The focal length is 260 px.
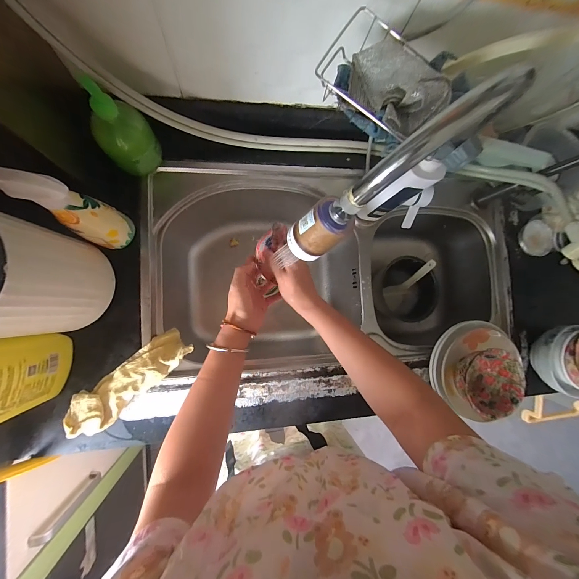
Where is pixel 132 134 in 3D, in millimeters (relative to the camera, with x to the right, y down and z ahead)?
(-245, -243, 402)

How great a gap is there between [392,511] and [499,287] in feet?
1.917

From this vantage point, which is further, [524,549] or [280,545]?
[280,545]

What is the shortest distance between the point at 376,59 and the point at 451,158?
15.6cm

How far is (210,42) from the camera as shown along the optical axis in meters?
0.361

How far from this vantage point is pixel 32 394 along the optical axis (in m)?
0.356

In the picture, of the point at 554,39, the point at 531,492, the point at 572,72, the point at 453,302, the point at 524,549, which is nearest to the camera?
the point at 524,549

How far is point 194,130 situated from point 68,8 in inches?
7.30

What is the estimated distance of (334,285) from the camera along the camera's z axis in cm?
68.5

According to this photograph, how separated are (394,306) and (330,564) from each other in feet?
1.896

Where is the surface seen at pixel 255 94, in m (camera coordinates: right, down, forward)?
(-0.059, -0.341, 0.448)

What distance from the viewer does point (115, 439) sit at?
1.436ft

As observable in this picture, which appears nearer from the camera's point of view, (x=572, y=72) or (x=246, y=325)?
(x=246, y=325)

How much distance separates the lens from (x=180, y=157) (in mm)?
480

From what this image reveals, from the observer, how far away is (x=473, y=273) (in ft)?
2.120

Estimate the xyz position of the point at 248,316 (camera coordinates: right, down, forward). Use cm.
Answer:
(-6.1, 4.0, 38.3)

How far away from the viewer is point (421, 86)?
0.279 metres

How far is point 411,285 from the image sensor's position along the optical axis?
2.240ft

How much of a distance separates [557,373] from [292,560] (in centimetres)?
64.0

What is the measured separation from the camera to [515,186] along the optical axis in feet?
1.689

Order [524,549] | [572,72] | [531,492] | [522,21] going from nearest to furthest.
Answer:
[524,549]
[531,492]
[522,21]
[572,72]

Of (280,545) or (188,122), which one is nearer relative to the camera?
(280,545)
